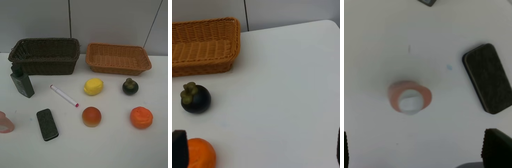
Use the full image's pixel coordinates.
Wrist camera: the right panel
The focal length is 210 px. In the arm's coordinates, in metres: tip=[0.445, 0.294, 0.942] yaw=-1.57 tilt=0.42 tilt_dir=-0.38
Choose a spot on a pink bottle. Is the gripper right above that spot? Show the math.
Pink bottle: at (409, 98)
Going straight down, the gripper lands at: (388, 102)
Offset right in the picture ≈ 0.014 m
Offset up in the picture ≈ 0.014 m
Picture right, in the arm's axes = (cos(yaw), sin(yaw)) = (cos(-1.57), sin(-1.57)) = (0.001, -1.000)
Picture up, in the arm's axes = (-sin(yaw), cos(yaw)) = (1.000, 0.001)
Move = offset right × picture right + offset up × picture up = 0.014 × (0.001, -1.000) + 0.014 × (1.000, 0.001) = (0.014, -0.014) m
Goal = tip + move = (0.445, 0.294) + (0.014, -0.014) = (0.459, 0.280) m
Length of the move = √(0.014² + (-0.014)²) = 0.01980 m
Lined up (within 0.02 m)? 0.01980 < 0.02, so yes
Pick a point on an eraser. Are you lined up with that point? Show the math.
Eraser: at (489, 82)
Going straight down, the gripper lands at: (388, 102)
Offset right in the picture ≈ 0.164 m
Offset up in the picture ≈ 0.030 m
Picture right, in the arm's axes = (cos(yaw), sin(yaw)) = (cos(-1.57), sin(-1.57)) = (0.001, -1.000)
Picture up, in the arm's axes = (-sin(yaw), cos(yaw)) = (1.000, 0.001)
Move = offset right × picture right + offset up × picture up = 0.164 × (0.001, -1.000) + 0.030 × (1.000, 0.001) = (0.030, -0.164) m
Goal = tip + move = (0.445, 0.294) + (0.030, -0.164) = (0.475, 0.130) m
Length of the move = √(0.030² + (-0.164)²) = 0.167 m
Lined up (within 0.02 m)? 0.167 ≥ 0.02, so no
